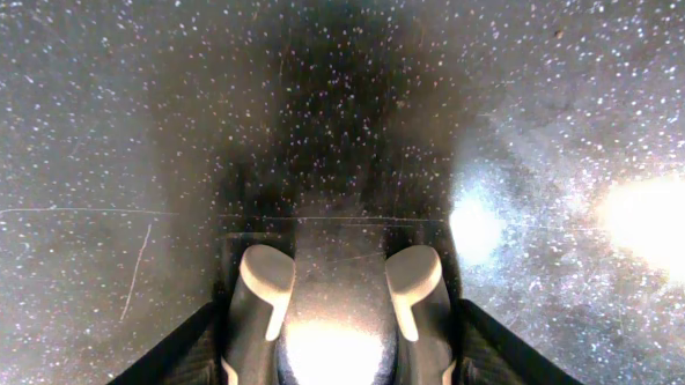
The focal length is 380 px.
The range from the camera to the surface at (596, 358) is 11cm.
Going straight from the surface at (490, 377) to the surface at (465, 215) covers 3cm.
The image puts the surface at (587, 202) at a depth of 9cm.
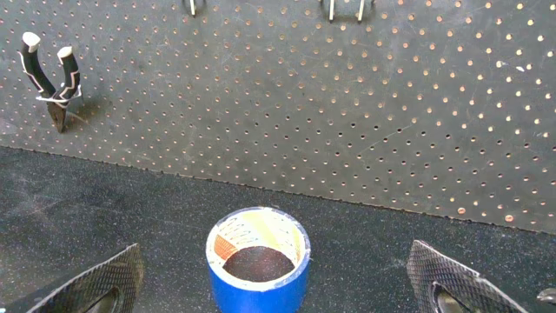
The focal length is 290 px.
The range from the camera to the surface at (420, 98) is 30cm.
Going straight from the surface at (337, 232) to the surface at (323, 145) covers 10cm.
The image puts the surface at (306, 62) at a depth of 31cm.
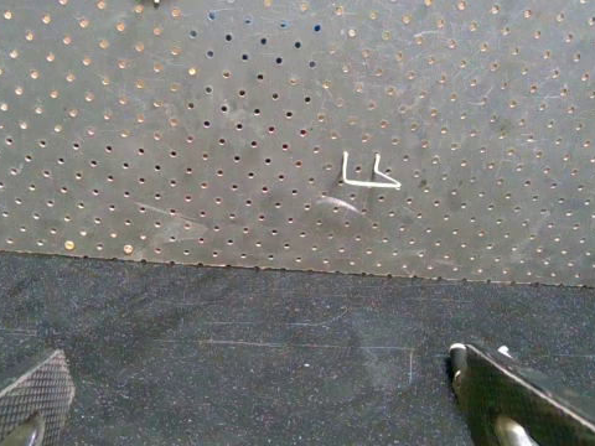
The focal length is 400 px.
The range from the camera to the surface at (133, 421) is 23cm.
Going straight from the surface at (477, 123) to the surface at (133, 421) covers 34cm.
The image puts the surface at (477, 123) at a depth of 35cm.
